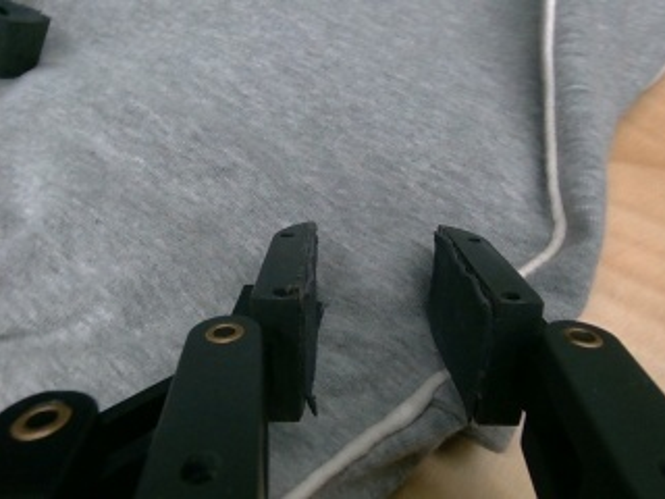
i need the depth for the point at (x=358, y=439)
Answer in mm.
Roughly 84 mm.

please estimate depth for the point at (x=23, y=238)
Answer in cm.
Roughly 10.0 cm.

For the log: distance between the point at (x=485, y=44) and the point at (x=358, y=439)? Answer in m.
Roughly 0.122 m.

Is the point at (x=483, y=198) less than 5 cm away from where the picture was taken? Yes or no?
No.

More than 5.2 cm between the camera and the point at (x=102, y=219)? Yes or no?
Yes.

